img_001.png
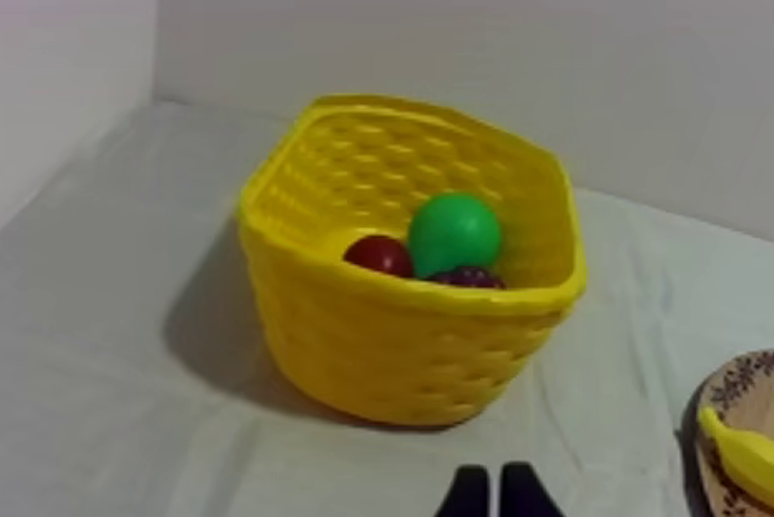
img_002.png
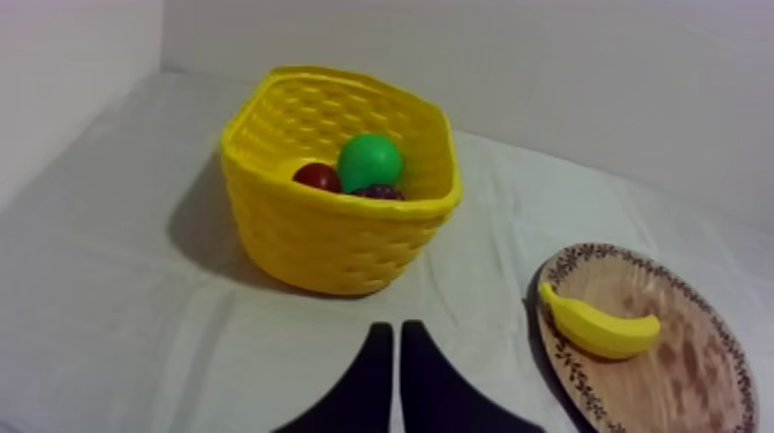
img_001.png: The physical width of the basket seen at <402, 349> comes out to 17.9 cm.
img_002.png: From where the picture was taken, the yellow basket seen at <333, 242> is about 30.3 cm away.
